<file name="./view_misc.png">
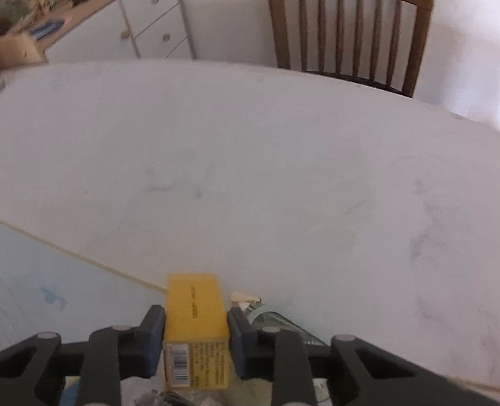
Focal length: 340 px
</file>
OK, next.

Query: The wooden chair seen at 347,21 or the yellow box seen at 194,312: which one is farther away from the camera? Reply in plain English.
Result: The wooden chair.
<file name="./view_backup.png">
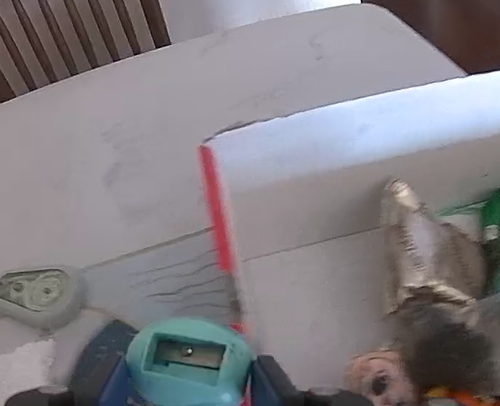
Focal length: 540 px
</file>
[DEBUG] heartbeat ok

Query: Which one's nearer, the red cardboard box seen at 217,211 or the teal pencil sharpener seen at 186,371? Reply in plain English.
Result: It looks like the teal pencil sharpener is nearer.
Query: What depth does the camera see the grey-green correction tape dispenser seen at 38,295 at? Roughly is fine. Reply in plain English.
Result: 369 millimetres, roughly.
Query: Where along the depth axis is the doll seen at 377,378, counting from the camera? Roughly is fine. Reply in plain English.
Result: Maybe 257 millimetres.
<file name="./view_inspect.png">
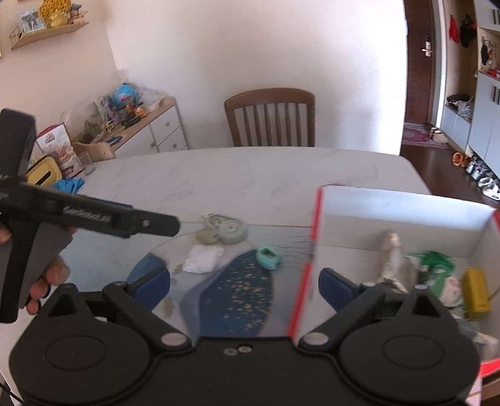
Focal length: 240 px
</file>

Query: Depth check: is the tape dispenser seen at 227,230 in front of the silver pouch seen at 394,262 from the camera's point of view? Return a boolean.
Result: false
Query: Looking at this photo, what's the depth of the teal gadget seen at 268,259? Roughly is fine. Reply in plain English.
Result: Maybe 329 millimetres.
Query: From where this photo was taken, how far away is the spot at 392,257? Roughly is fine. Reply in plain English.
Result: Roughly 259 millimetres from the viewpoint.
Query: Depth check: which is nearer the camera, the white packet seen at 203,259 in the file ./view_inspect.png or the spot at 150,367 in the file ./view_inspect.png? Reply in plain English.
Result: The spot at 150,367 in the file ./view_inspect.png is in front.
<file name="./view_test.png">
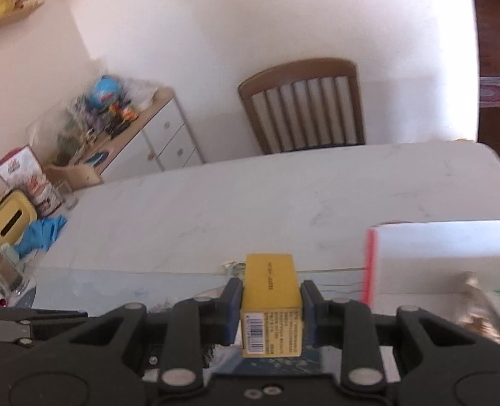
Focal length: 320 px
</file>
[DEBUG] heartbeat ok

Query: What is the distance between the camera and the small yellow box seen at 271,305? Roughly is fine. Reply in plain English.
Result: It's 125 millimetres away.
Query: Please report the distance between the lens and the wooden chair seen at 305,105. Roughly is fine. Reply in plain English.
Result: It's about 1169 millimetres away.
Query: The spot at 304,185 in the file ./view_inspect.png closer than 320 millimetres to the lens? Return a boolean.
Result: false
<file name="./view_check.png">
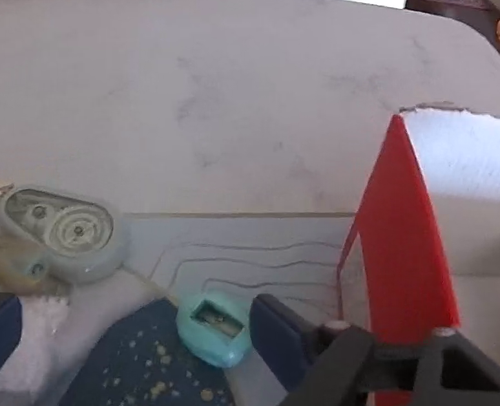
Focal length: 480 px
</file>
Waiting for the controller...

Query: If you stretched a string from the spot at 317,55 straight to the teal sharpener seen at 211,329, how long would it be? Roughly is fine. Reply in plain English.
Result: 270 millimetres or so.
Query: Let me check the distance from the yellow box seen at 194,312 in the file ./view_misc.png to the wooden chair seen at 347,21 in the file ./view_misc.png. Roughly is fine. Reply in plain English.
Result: I get 960 millimetres.
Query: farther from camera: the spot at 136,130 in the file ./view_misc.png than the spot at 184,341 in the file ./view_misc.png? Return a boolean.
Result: true
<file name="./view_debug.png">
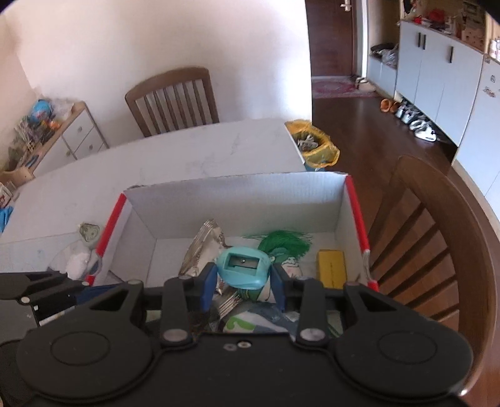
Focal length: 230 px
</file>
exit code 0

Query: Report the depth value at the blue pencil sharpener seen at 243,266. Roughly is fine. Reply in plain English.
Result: I'd estimate 144 millimetres.
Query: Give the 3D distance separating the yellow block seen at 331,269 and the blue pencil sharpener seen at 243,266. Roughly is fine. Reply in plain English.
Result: Around 140 millimetres.
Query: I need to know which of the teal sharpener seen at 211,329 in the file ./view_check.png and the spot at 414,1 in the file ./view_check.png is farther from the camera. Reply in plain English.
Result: The spot at 414,1 in the file ./view_check.png is further away.
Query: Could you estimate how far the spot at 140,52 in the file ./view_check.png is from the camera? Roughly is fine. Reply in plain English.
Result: Approximately 380 millimetres.
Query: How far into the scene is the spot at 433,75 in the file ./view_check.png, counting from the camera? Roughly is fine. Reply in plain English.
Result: 400 millimetres, roughly.
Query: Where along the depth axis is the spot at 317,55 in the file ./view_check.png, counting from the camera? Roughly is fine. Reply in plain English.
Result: Depth: 399 millimetres.
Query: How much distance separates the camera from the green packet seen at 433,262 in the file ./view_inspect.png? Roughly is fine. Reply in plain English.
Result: Its depth is about 263 millimetres.
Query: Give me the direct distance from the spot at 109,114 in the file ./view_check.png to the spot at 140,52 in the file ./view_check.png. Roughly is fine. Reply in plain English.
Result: The distance is about 83 millimetres.
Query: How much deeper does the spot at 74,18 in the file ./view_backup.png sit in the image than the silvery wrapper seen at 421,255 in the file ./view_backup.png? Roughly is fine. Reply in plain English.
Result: About 836 millimetres.
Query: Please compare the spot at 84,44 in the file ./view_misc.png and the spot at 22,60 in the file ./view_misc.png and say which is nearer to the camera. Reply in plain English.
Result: The spot at 22,60 in the file ./view_misc.png, I think.
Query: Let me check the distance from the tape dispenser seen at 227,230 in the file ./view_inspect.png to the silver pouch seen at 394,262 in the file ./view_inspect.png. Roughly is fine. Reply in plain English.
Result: Around 262 millimetres.
